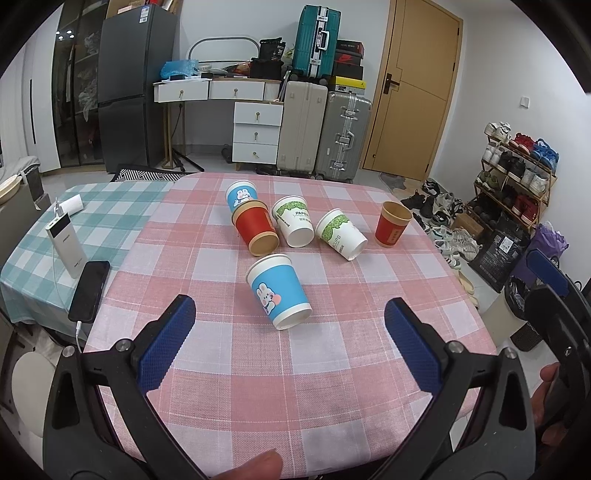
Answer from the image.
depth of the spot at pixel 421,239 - 530 mm.
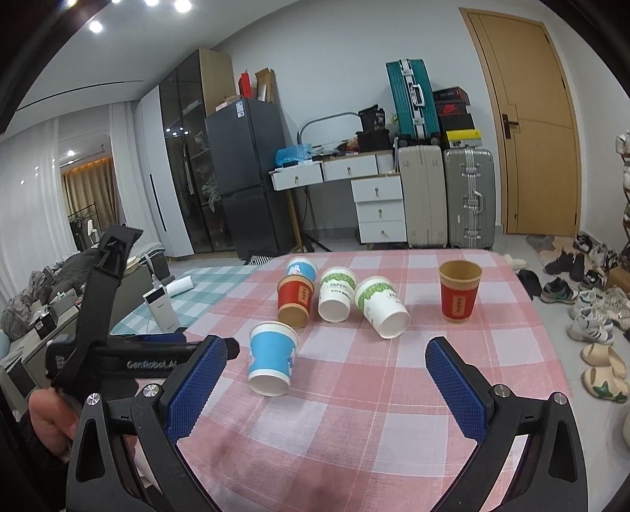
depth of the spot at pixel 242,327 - 455 mm.
